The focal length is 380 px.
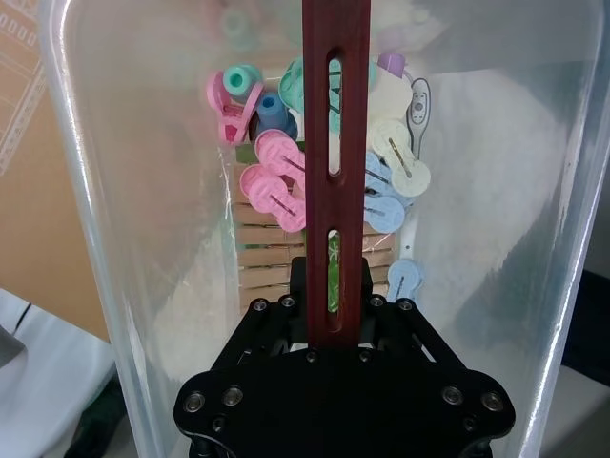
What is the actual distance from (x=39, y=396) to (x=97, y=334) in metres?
0.308

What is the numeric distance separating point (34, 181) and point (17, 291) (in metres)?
0.144

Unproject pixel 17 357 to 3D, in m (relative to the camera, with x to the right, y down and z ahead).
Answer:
(-0.380, 0.170, 0.493)

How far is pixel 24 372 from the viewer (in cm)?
52.4

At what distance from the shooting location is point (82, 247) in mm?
450

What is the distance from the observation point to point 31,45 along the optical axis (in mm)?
386

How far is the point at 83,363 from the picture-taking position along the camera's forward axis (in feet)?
2.465

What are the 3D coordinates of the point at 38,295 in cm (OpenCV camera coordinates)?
(-33.0, 8.2, 46.3)

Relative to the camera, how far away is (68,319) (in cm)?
47.5

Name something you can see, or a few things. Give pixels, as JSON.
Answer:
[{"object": "dark red handle", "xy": [335, 144]}]

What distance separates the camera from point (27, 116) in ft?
1.326

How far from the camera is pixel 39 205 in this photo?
0.432 meters

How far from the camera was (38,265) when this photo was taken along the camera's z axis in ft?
1.482

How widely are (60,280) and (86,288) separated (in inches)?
1.24
